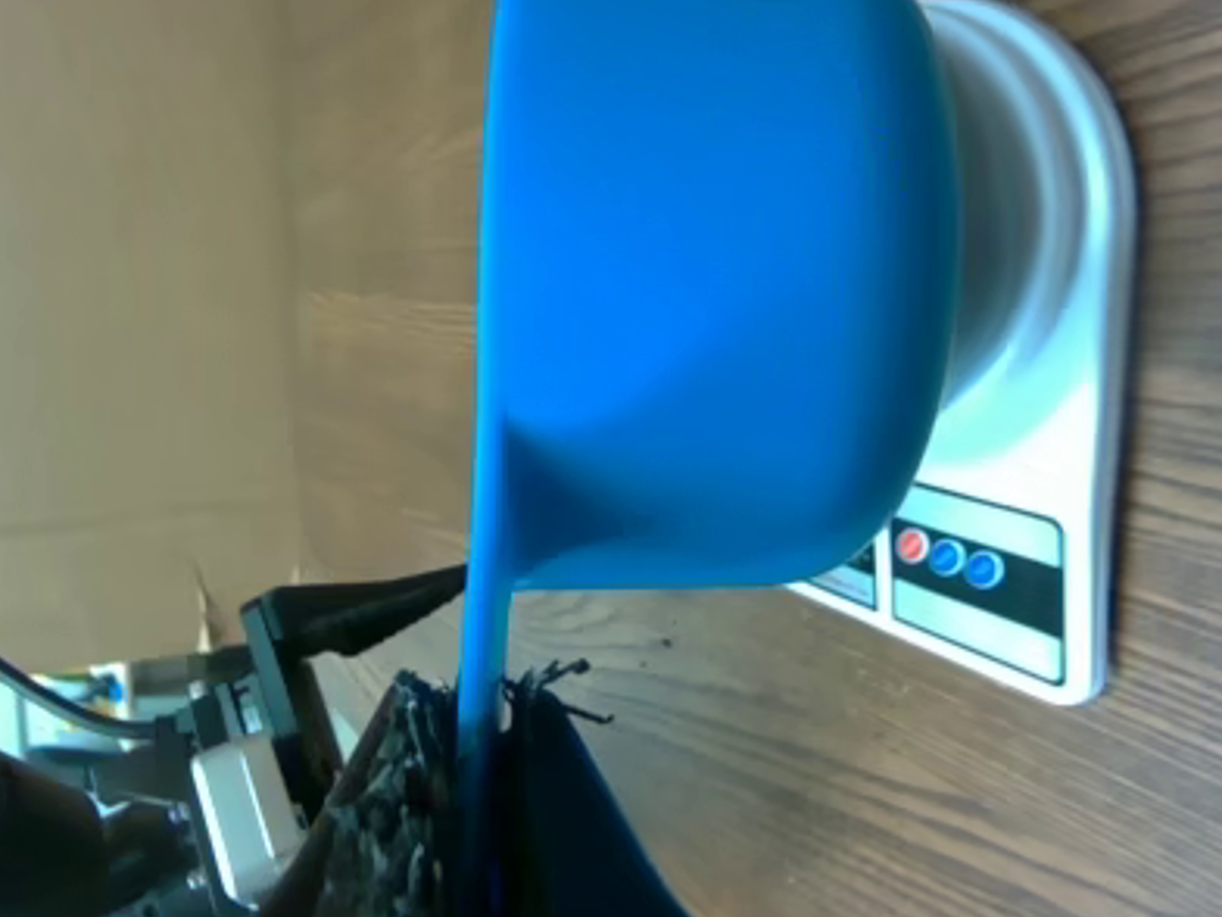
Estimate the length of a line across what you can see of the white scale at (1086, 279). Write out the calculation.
True size ≈ 19.8 cm
Edges: (944, 655), (1075, 51)
Size in pixels = √((1075 - 944)² + (655 - 51)²) = 618 px
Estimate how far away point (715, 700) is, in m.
0.484
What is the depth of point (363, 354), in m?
0.892
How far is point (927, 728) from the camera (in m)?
0.372
